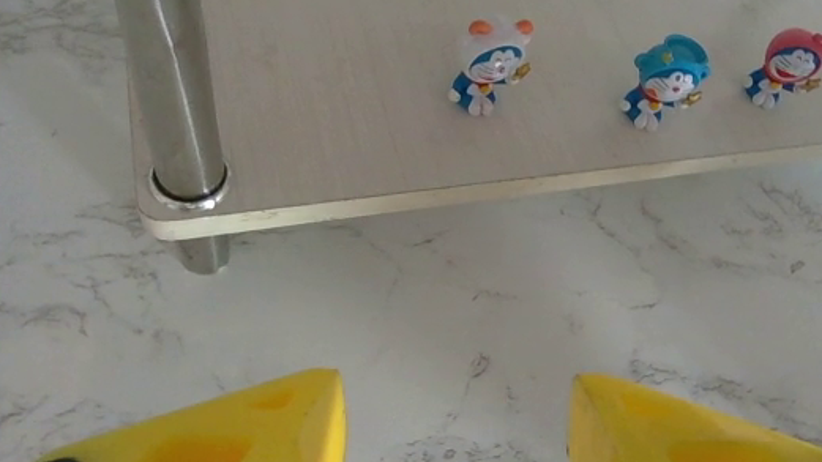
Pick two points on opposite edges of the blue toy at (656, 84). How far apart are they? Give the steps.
Real size ≈ 4.6 cm
Opposite edges: (622, 107), (705, 53)
Apparent size = √((705 − 622)² + (107 − 53)²) = 99 px
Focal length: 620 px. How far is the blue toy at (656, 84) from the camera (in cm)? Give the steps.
Depth = focal length × real size ÷ apparent size = 620 × 4.6 ÷ 99 = 28.8 cm
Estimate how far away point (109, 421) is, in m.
0.25
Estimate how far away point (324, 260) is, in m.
0.31
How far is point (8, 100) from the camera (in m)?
0.31
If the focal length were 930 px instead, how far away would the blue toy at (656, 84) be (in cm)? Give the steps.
Depth = focal length × real size ÷ apparent size = 930 × 4.6 ÷ 99 = 43.2 cm
